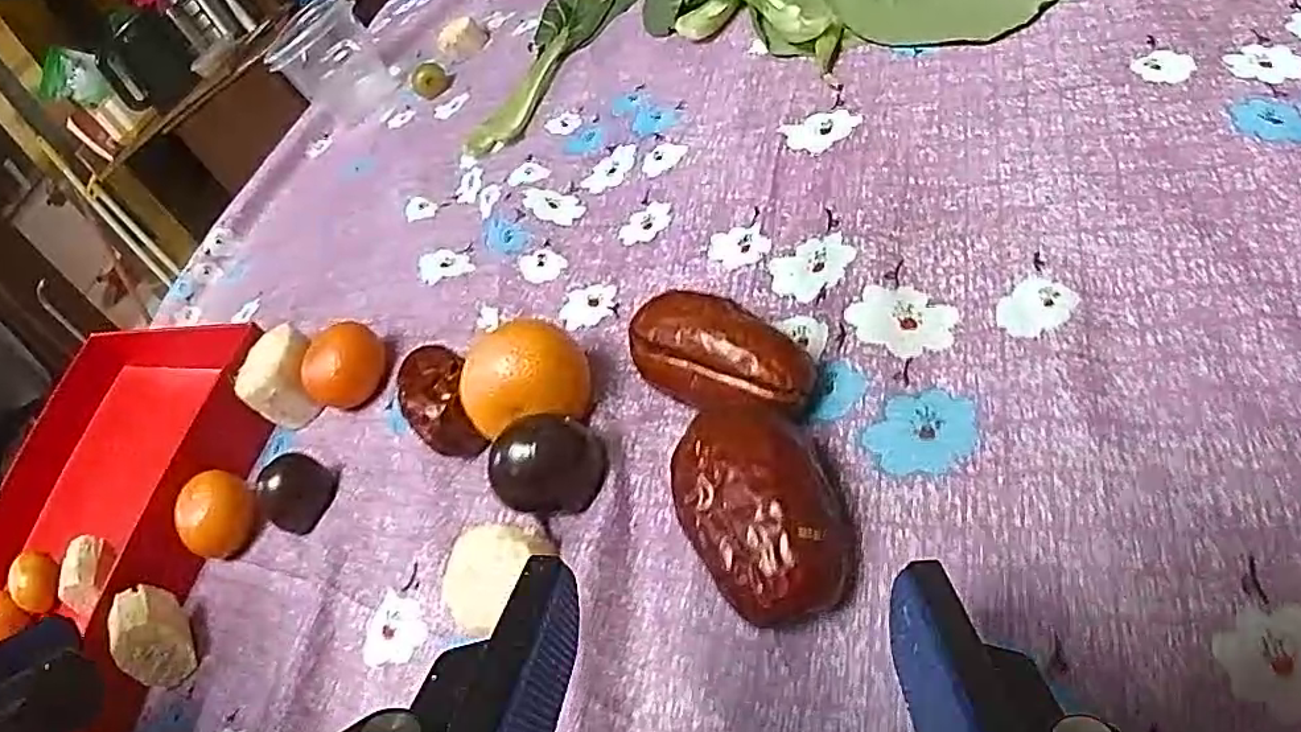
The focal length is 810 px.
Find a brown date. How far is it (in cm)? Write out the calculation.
Position in the image: (758, 506)
Edge pixels: (694, 549), (826, 478)
Span in pixels = sqrt((826 - 694)**2 + (549 - 478)**2) = 150 px
Real span ~ 3.0 cm
Distance = focal length * real span / span in pixels = 810 * 3.0 / 150 = 16.2 cm
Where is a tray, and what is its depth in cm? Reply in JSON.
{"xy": [143, 411], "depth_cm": 37.3}
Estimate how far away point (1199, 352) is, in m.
0.158
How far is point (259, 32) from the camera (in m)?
1.413
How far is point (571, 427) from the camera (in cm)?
19.8
